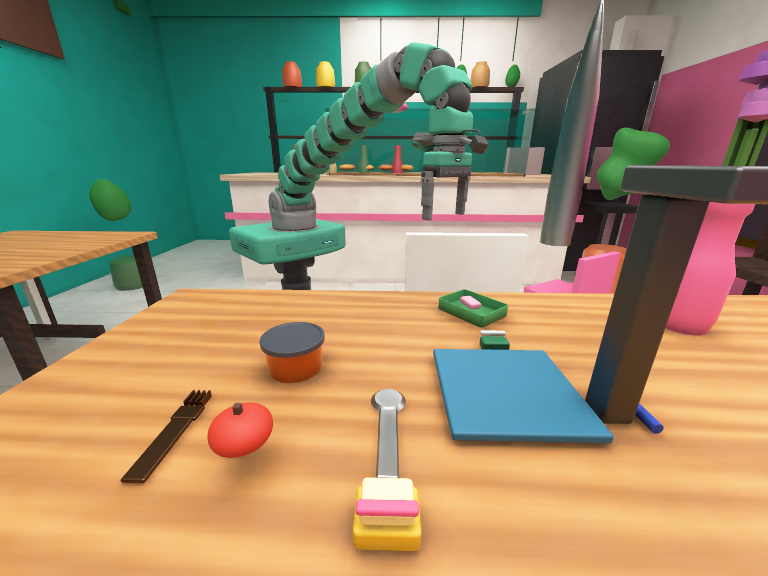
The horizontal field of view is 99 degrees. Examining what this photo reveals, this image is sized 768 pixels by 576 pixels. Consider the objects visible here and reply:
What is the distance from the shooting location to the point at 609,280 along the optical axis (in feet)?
6.641

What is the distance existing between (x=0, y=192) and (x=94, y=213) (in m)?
0.785

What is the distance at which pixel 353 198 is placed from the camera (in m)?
2.937

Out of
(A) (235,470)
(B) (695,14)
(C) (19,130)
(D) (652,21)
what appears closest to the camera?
(A) (235,470)

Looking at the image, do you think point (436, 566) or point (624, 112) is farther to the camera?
point (624, 112)

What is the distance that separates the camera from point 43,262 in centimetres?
138.8

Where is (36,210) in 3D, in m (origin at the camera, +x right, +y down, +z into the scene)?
(-2.888, -0.644, 2.714)

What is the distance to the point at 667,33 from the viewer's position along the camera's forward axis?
3.560 meters

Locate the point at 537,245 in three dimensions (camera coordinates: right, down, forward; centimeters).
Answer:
(143.7, -39.8, 305.7)

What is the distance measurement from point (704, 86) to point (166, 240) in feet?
20.491

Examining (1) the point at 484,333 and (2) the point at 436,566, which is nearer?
(2) the point at 436,566

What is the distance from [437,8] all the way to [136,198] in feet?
13.696

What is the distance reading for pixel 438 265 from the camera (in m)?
1.222

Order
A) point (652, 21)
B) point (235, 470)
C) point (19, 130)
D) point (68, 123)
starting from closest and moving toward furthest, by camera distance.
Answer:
1. point (235, 470)
2. point (19, 130)
3. point (68, 123)
4. point (652, 21)

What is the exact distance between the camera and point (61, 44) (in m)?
2.903

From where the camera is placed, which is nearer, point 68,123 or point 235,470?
point 235,470

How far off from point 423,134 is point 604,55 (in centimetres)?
338.2

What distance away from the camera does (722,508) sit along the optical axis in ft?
1.104

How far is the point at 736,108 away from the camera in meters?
2.897

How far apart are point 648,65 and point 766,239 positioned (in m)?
1.814

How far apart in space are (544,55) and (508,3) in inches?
28.83

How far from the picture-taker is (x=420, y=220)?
9.599 feet

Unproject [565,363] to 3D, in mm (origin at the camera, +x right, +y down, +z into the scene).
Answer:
(323, 134, 580)
